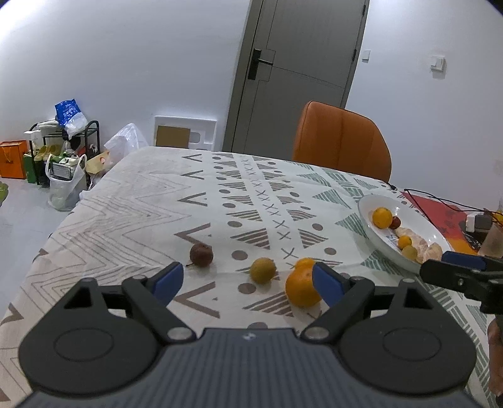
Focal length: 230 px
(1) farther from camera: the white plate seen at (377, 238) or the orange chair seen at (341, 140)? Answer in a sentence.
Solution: Ranking the white plate seen at (377, 238) and the orange chair seen at (341, 140) by depth, the farther comes out as the orange chair.
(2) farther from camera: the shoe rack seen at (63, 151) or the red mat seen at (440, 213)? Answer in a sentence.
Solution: Ranking the shoe rack seen at (63, 151) and the red mat seen at (440, 213) by depth, the farther comes out as the shoe rack.
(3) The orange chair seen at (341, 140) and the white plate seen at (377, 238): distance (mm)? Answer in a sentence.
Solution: The orange chair seen at (341, 140) and the white plate seen at (377, 238) are 653 millimeters apart.
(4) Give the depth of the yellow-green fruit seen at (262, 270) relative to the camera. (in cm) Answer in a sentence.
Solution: The range from the camera to the yellow-green fruit seen at (262, 270) is 22.7 centimeters.
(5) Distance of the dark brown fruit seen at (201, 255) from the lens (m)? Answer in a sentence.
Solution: The camera is separated from the dark brown fruit seen at (201, 255) by 0.228 meters.
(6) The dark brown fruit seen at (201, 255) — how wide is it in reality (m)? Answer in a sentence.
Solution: Side to side, the width of the dark brown fruit seen at (201, 255) is about 0.025 meters.
